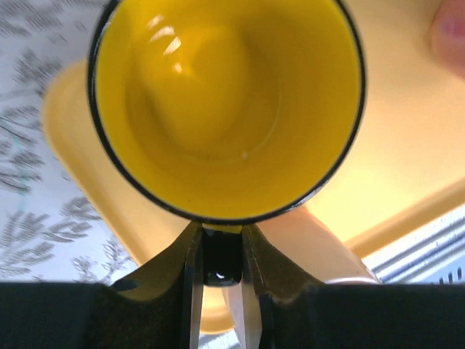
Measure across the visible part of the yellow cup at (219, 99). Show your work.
Physical span ~ 8.5 cm
Edge pixels: (90, 99), (363, 99)
Span in the image = 363 - 90 = 273 px
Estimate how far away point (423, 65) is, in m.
0.222
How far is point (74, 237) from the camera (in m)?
0.210
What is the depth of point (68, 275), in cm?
22.1
